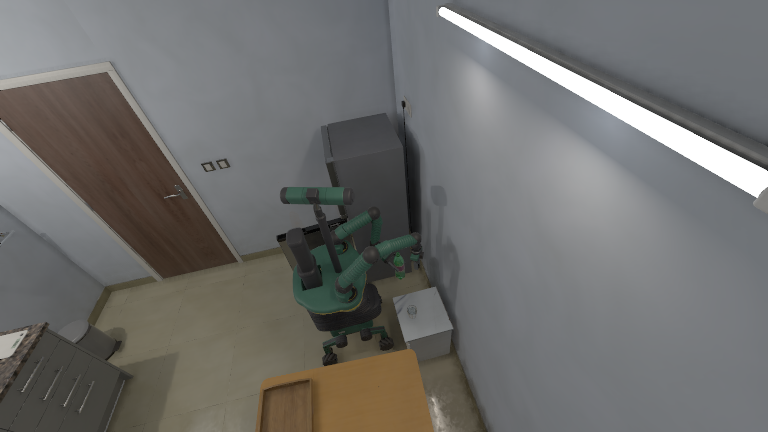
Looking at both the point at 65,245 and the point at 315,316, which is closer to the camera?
the point at 315,316

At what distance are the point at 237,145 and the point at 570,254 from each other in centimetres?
247.5

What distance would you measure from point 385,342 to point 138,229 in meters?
2.445

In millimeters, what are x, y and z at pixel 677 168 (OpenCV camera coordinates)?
(464, -75, 492)

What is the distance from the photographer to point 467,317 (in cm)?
187.1

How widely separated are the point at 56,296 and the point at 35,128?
1484mm

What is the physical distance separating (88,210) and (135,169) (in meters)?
0.607

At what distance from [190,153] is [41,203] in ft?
4.149

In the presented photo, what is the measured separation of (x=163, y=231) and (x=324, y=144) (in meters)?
1.903

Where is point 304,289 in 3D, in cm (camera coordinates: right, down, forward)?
(-52.5, 48.6, 205.5)

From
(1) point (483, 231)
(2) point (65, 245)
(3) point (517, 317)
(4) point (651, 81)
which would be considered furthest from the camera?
(2) point (65, 245)

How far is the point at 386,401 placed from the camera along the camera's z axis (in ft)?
6.097

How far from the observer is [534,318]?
3.469 feet

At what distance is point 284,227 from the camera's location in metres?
3.183

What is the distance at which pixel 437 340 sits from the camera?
2.246m

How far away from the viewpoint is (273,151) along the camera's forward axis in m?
2.607

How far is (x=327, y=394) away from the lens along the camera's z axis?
6.299 feet

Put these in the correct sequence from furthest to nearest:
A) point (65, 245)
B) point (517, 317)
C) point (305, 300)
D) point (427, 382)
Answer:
point (65, 245)
point (427, 382)
point (305, 300)
point (517, 317)

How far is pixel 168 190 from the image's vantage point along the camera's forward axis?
2.644 meters

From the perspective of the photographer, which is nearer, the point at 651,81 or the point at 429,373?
the point at 651,81

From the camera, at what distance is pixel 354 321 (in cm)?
230.4

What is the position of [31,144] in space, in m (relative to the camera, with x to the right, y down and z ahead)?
(-2.485, -0.504, 2.193)
